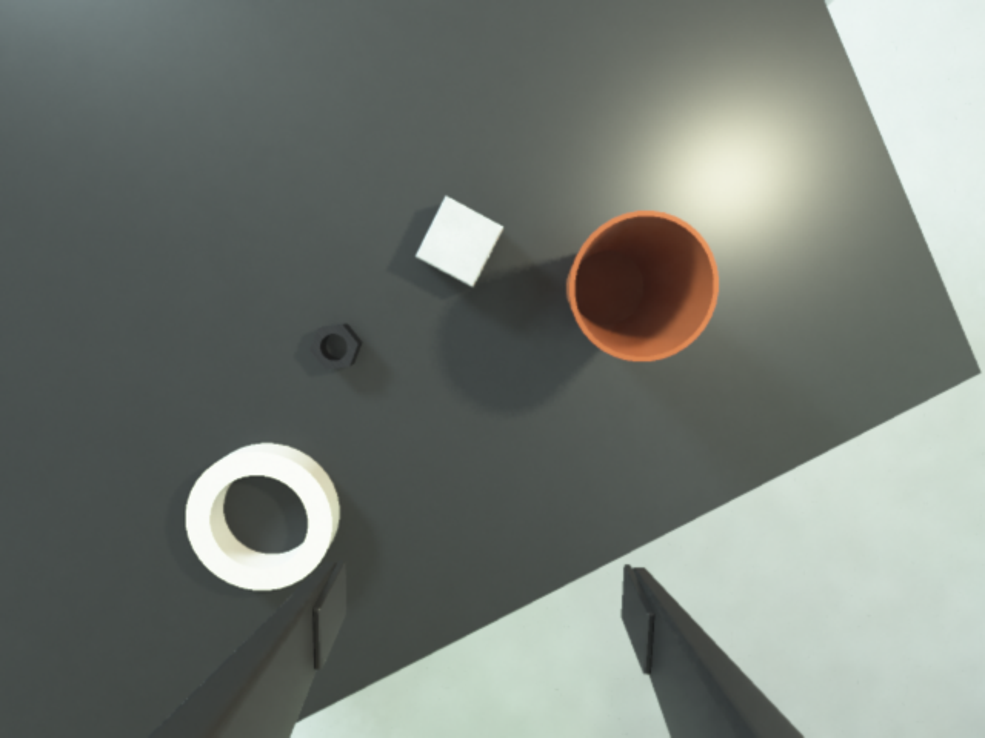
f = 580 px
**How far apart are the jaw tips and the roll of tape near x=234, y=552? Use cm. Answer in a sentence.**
Distance from the claw tips to the roll of tape near x=234, y=552 is estimated at 37.2 centimeters.

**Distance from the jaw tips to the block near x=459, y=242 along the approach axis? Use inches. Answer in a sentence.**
The block near x=459, y=242 lies ahead of the gripper tips, along the gripper axis, by 10.8 inches.

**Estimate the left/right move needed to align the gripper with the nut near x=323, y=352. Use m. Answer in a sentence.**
The lateral move that lines the hand up with the nut near x=323, y=352 is 0.125 meters to the left.

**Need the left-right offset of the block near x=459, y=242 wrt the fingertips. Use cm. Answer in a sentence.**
The arm's lateral step to align the jaws with the block near x=459, y=242 is 2.0 centimeters to the left.

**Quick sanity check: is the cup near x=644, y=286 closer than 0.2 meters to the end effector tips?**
No

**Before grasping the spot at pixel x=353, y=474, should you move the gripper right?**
No

